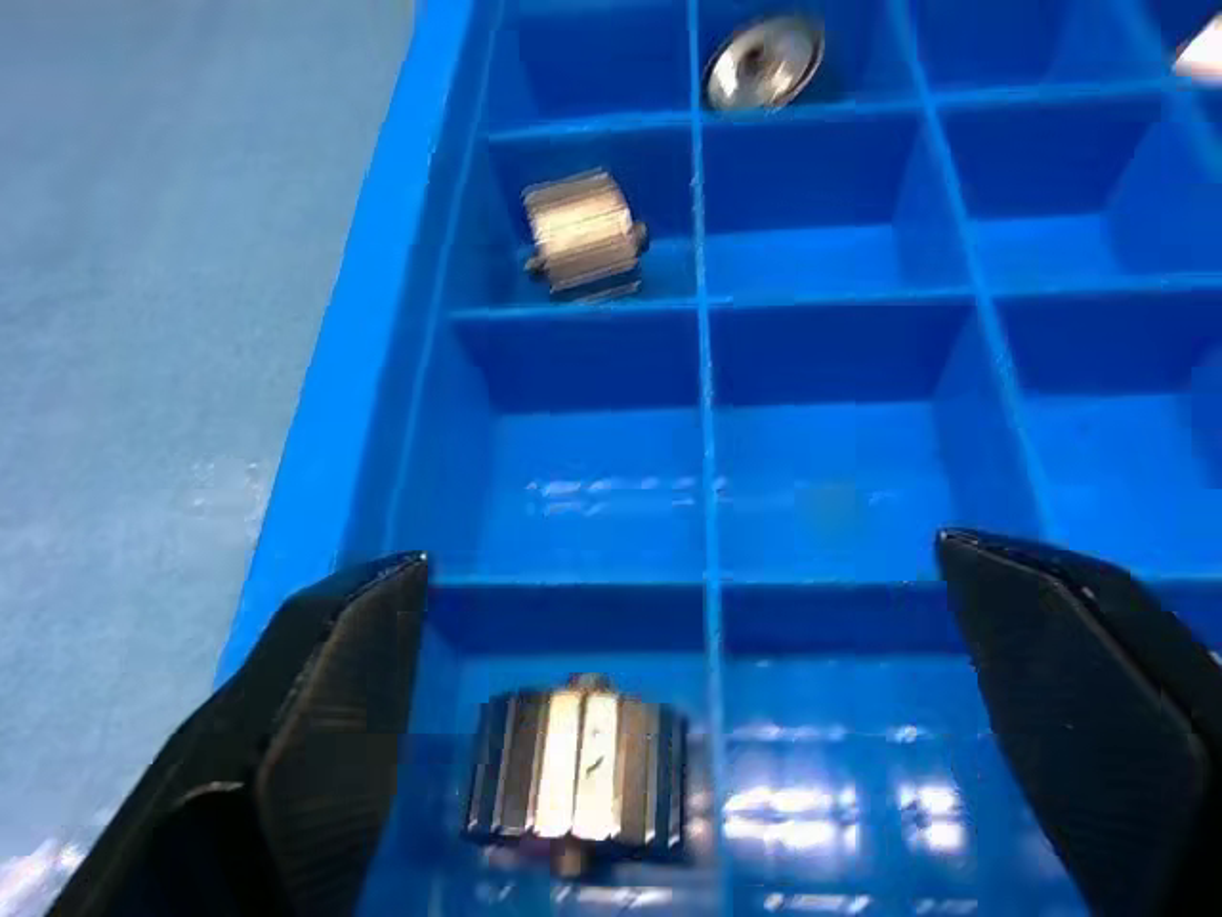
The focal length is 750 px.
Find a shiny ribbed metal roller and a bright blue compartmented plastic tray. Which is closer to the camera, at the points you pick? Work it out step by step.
Shiny ribbed metal roller: at (579, 763), depth ≈ 11.9 cm
Bright blue compartmented plastic tray: at (927, 306), depth ≈ 15.0 cm
Compare the depths: 11.9 < 15.0
Closer: shiny ribbed metal roller
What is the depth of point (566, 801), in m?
0.116
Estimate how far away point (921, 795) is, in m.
0.132
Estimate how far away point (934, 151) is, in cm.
16.7
